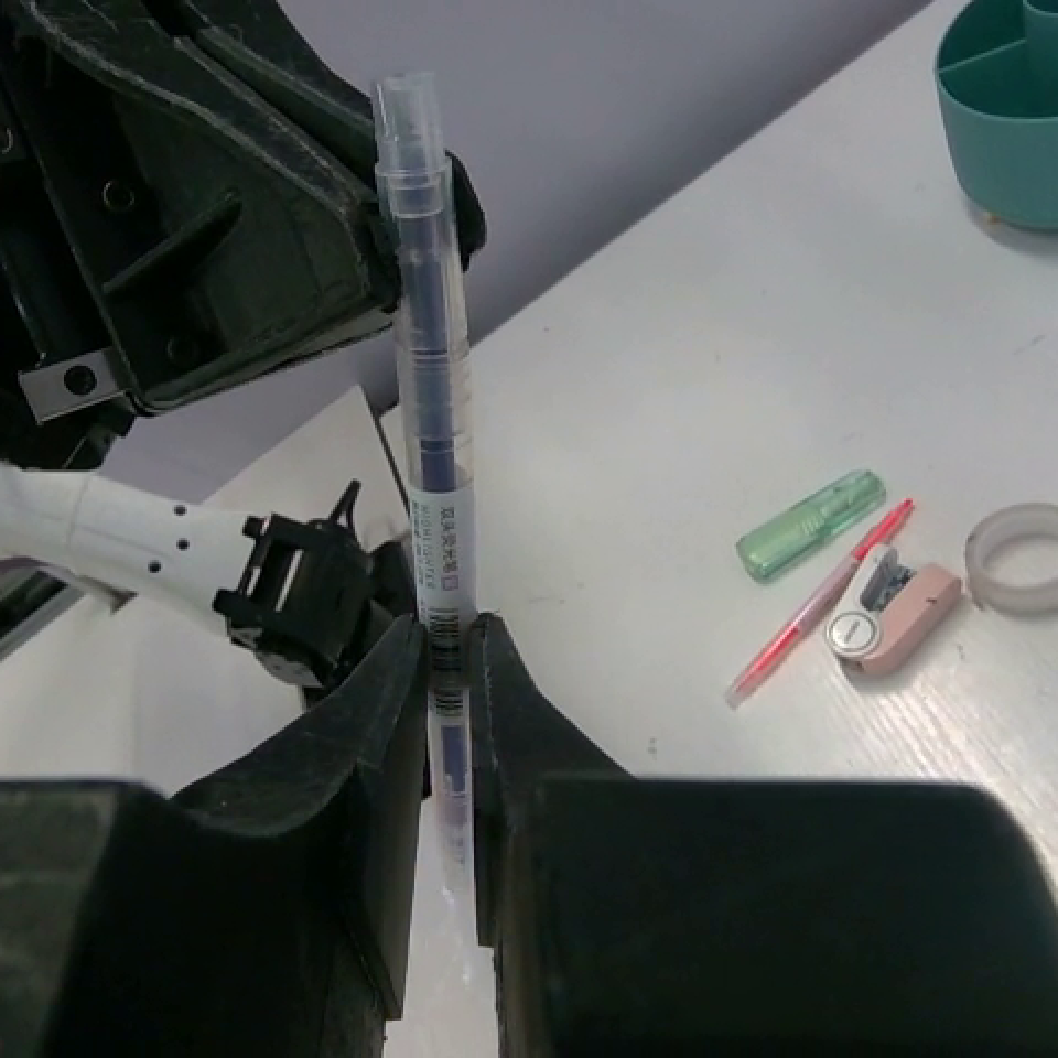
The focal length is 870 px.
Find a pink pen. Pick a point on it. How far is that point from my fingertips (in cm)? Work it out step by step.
Where the fingertips would meet: pixel (447, 634), depth ≈ 14.9 cm
Pink pen: pixel (891, 523), depth ≈ 45.5 cm
Forward = object depth - fingertip depth = 45.5 - 14.9 = 30.6 cm
Right of the fingertips ≈ 22.2 cm
Down from the fingertips ≈ -1.9 cm
Straight-line distance = √(forward² + right² + down²) = √(30.6² + 22.2² + (-1.9)²) = 37.9 cm
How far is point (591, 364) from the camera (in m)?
0.647
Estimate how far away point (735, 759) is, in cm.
44.2
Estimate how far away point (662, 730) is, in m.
0.471
